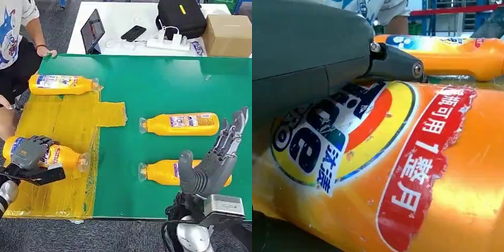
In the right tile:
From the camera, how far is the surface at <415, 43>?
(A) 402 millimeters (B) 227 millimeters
A
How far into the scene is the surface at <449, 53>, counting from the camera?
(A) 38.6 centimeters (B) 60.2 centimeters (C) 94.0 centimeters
A
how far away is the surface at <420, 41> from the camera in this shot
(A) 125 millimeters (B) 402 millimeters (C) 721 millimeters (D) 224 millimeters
B
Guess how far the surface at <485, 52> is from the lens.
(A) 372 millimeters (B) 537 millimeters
A
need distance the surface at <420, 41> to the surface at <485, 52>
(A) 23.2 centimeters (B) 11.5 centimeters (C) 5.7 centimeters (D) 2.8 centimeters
B
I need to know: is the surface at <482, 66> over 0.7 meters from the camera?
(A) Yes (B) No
B
